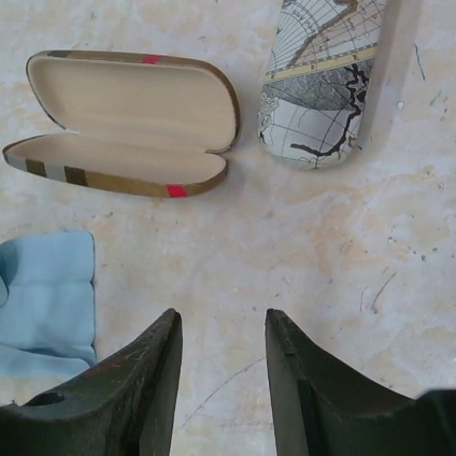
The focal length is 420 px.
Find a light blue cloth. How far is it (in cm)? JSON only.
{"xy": [25, 323], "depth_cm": 32.5}
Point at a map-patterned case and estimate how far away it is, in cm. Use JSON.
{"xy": [326, 41], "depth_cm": 23.4}
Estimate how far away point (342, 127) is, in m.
0.23
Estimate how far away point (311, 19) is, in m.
0.24
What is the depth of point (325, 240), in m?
0.26
